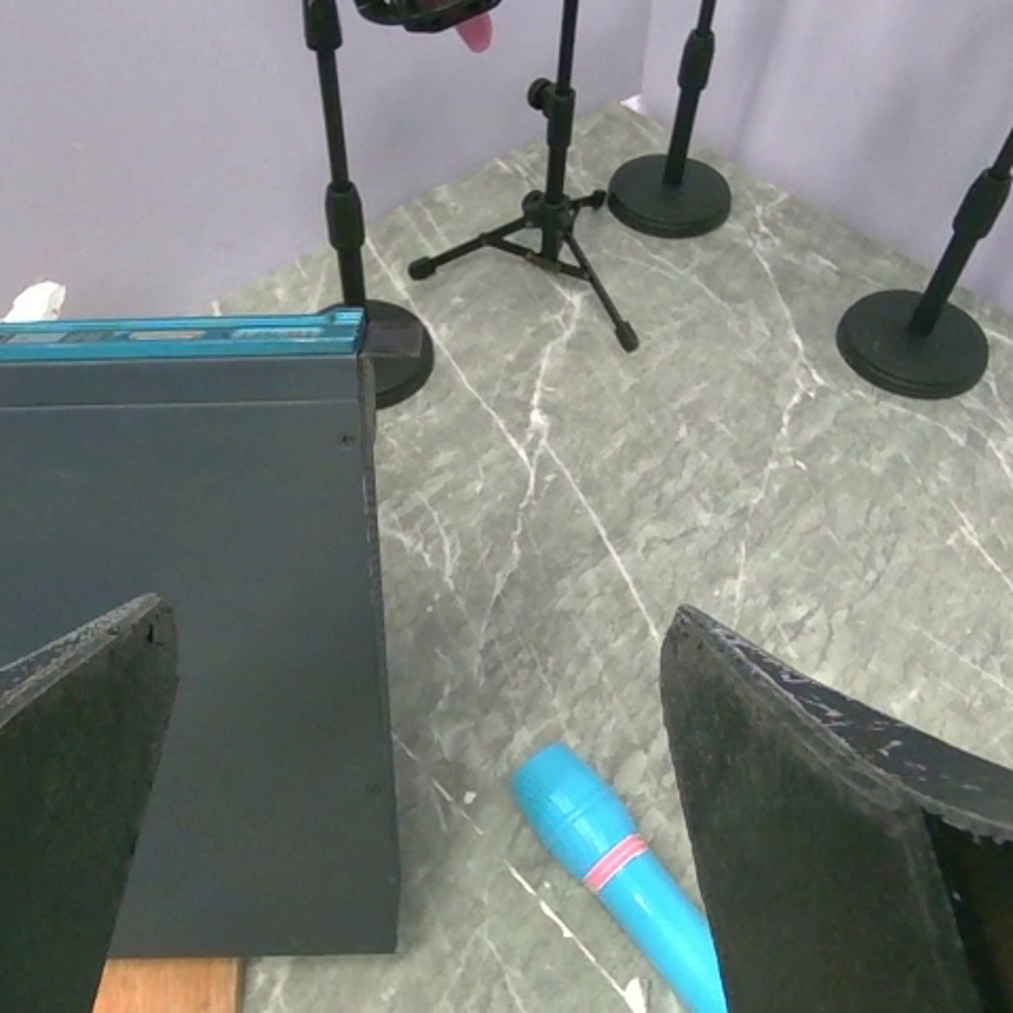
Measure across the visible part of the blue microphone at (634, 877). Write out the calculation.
Physical size ≈ 3.4 cm
Endpoints: (603, 905), (657, 858)
Size in the image = sqrt((657 - 603)^2 + (905 - 858)^2) = 72 px
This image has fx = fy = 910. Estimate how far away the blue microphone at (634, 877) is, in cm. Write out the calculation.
Distance = focal length * physical size / size in the image = 910 * 3.4 / 72 = 43.0 cm
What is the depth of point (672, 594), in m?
0.572
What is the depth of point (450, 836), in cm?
48.3
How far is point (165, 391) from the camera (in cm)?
30.1
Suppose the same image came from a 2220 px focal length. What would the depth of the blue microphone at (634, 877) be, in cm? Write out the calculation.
Distance = focal length * physical size / size in the image = 2220 * 3.4 / 72 = 104.8 cm
